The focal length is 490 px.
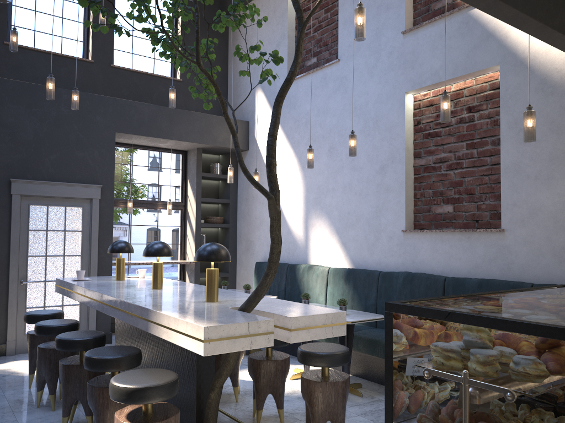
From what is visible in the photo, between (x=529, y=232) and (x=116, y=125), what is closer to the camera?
(x=529, y=232)

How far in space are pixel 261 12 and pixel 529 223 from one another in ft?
18.8

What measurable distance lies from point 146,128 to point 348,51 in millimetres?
3140

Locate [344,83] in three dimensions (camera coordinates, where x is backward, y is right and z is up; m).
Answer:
(-6.46, 0.82, 1.75)

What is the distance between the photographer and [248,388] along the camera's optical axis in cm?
488

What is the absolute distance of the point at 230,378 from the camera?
14.6 feet

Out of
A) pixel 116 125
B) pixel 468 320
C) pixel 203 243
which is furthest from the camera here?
pixel 203 243

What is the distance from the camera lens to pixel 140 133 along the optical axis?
23.7 ft

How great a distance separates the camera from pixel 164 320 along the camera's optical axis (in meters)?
2.89

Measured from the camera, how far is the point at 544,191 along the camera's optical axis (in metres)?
4.33

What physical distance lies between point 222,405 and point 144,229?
4.27m

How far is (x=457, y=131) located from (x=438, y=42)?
0.99m

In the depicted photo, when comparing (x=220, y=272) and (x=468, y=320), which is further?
(x=220, y=272)

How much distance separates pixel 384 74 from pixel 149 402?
4719 millimetres

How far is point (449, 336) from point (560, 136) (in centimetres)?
359

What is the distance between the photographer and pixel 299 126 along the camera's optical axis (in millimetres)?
7224

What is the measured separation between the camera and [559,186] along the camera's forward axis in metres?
4.22

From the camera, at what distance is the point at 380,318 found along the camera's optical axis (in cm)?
472

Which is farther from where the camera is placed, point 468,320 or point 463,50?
point 463,50

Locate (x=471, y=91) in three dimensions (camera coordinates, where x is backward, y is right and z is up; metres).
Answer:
(-5.11, 1.97, 1.31)

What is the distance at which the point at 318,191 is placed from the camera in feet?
22.4

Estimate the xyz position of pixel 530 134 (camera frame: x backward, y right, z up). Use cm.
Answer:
(-346, 175, 58)

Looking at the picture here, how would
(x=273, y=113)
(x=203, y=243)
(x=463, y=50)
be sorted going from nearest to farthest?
(x=273, y=113), (x=463, y=50), (x=203, y=243)
